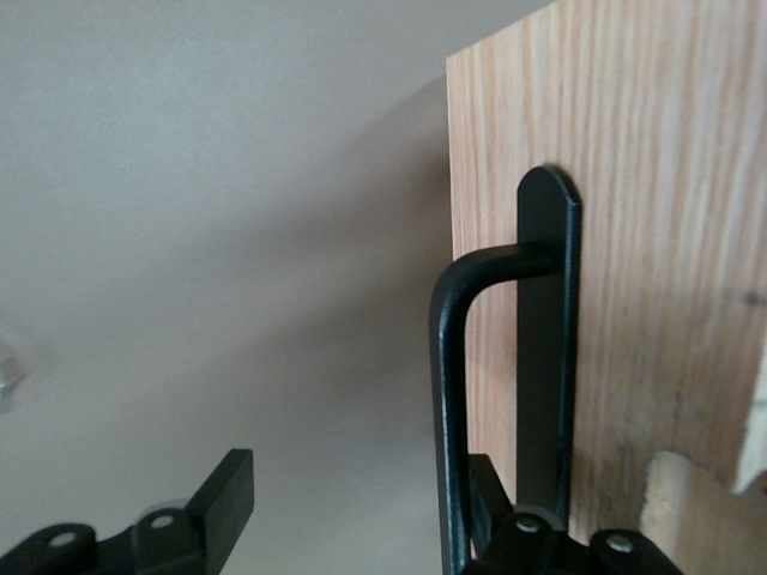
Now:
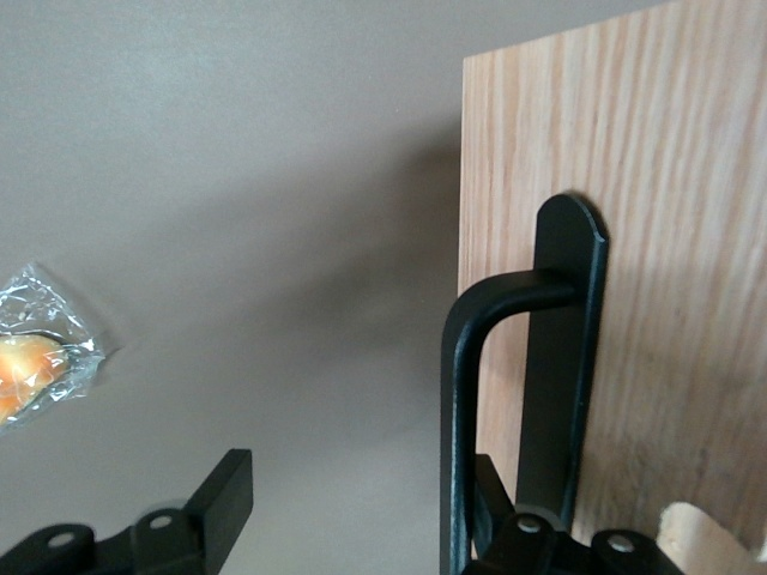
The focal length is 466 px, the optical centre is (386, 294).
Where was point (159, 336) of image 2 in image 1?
[68, 361]
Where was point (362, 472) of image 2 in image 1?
[295, 498]
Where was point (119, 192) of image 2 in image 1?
[13, 220]
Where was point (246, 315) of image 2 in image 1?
[155, 339]
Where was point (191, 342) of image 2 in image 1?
[100, 367]
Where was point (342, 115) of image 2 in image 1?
[235, 136]
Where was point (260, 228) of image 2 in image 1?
[162, 251]
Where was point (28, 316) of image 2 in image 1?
out of view
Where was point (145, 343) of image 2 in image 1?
[53, 369]
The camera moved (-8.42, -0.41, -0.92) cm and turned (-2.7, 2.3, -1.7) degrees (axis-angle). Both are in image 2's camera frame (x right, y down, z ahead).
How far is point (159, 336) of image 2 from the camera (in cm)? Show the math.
Match in image 1: (68, 361)
Lens distortion: small
Without the rotation = (68, 361) rotated by (2.7, -2.3, 1.7) degrees = (40, 330)
Parallax in x = 40 − 159 = -119 px
Pixels from centre = 40 − 386 = -346 px
Depth = (focal length × move right − pixels from centre × move ahead) / parallax = (466 × (-8.42) − (-346) × (-0.92)) / (-119) = (-3923.72 − 318.32) / (-119) = -4242.04 / (-119) = 35.6 cm
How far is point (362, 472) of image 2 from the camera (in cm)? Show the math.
Match in image 1: (295, 498)
Lens distortion: small
Without the rotation = (295, 498) rotated by (2.7, -2.3, 1.7) degrees = (272, 471)
Parallax in x = 272 − 362 = -90 px
Pixels from centre = 272 − 386 = -114 px
Depth = (focal length × move right − pixels from centre × move ahead) / parallax = (466 × (-8.42) − (-114) × (-0.92)) / (-90) = (-3923.72 − 104.88) / (-90) = -4028.6 / (-90) = 44.8 cm
